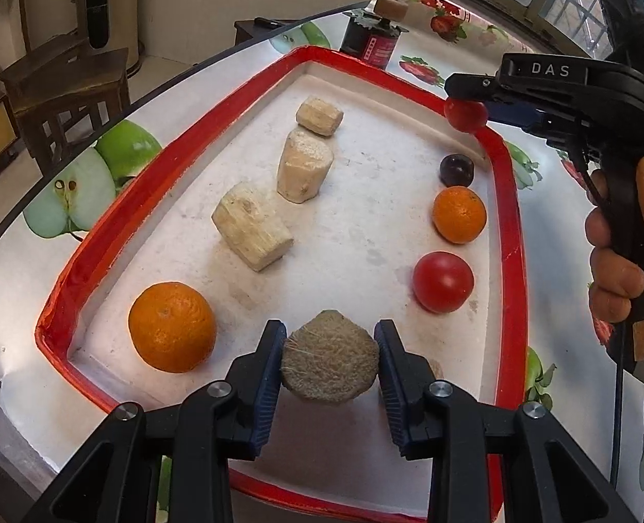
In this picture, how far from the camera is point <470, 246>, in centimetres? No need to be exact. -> 20cm
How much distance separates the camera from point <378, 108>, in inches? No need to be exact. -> 10in
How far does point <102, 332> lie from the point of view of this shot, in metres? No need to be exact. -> 0.12m
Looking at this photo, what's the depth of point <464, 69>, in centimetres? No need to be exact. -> 42cm
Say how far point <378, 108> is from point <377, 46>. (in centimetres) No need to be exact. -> 9cm
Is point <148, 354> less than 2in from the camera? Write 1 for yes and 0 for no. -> 0
